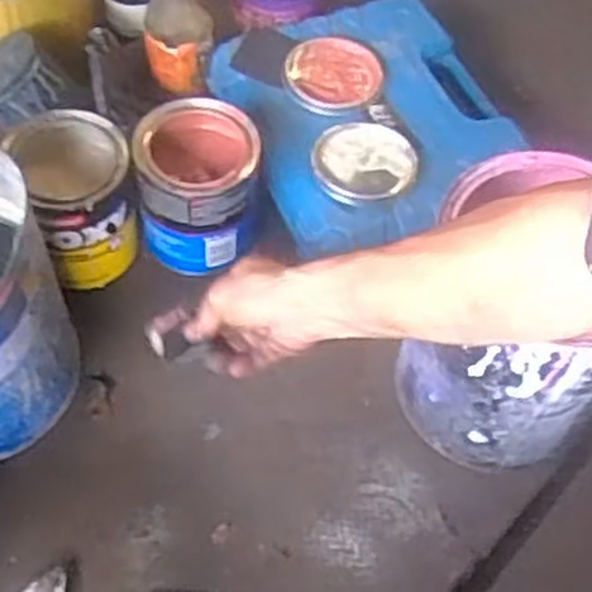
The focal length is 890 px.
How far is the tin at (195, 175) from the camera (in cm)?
78.0
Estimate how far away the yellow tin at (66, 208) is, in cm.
76.8
